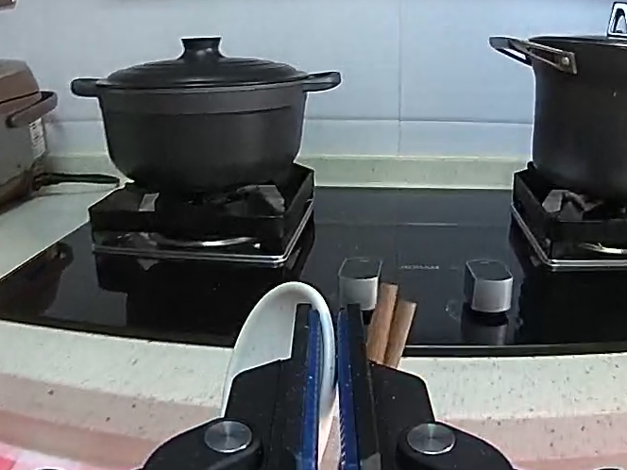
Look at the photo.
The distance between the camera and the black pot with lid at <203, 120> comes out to 54.5 cm.
